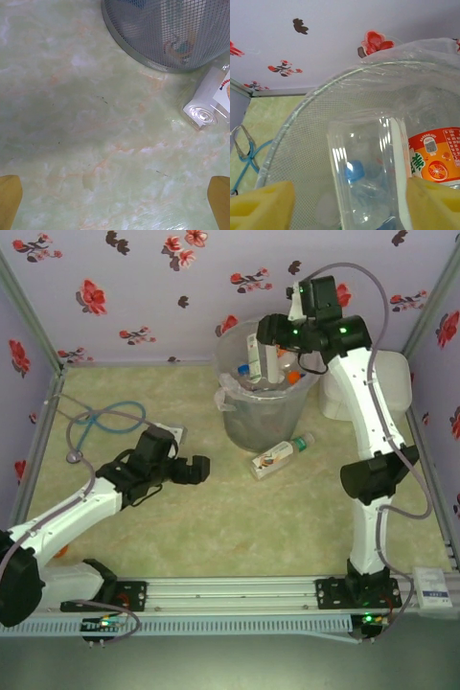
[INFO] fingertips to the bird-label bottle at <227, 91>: 21.3 cm
